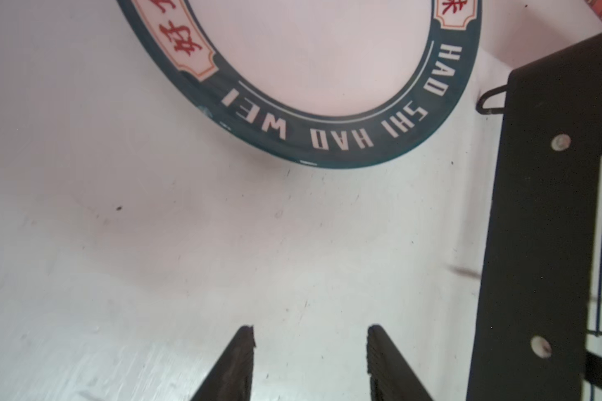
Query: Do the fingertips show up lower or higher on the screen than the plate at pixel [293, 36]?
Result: lower
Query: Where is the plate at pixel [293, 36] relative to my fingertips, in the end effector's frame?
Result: left: 0.8 cm; up: 8.8 cm; forward: 11.1 cm
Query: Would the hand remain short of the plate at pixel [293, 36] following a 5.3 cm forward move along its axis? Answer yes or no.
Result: yes
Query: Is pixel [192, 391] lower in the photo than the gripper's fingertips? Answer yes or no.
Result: yes
